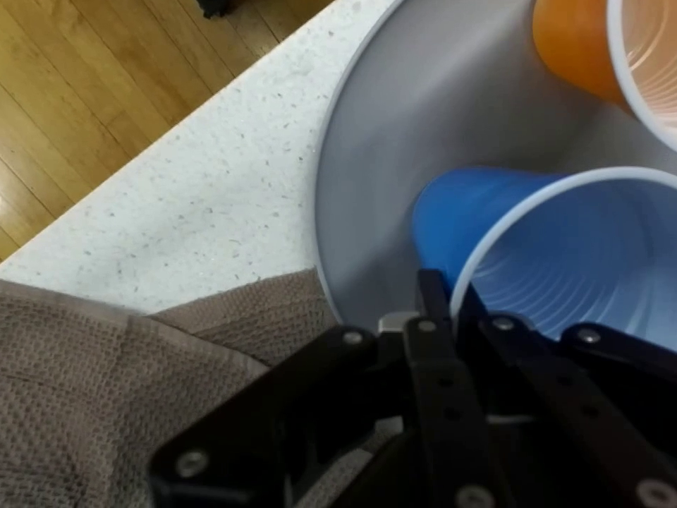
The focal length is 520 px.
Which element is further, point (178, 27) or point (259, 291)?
point (178, 27)

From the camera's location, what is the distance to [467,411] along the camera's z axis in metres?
0.090

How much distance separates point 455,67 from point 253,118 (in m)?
0.097

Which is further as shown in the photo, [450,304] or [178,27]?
[178,27]

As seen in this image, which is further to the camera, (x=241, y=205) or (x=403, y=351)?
(x=241, y=205)

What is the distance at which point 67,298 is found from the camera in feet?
0.920

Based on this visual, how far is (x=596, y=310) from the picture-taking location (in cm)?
19.6

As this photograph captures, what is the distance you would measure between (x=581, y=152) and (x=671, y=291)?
0.341ft

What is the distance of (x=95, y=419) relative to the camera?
0.278 meters

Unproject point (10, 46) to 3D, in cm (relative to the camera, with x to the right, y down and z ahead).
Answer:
(-61.7, -39.0, 98.2)

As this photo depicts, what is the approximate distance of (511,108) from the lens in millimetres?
242

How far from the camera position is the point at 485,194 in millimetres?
173

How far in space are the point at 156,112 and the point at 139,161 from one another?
82.5 centimetres

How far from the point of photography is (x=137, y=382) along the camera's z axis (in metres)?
0.278

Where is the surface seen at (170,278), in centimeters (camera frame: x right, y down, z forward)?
(-9.0, 1.3, 27.7)

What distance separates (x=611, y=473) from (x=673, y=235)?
0.112m

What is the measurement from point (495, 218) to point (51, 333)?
0.249 meters

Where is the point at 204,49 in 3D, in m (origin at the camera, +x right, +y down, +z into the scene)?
(-0.251, -0.384, 0.976)

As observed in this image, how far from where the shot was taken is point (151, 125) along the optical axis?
3.335 ft

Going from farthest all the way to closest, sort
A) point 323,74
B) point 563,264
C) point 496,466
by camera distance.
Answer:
point 323,74
point 563,264
point 496,466

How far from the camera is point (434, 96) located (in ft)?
0.791

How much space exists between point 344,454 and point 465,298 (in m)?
0.056

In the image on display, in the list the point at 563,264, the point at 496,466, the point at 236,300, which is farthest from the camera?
the point at 236,300
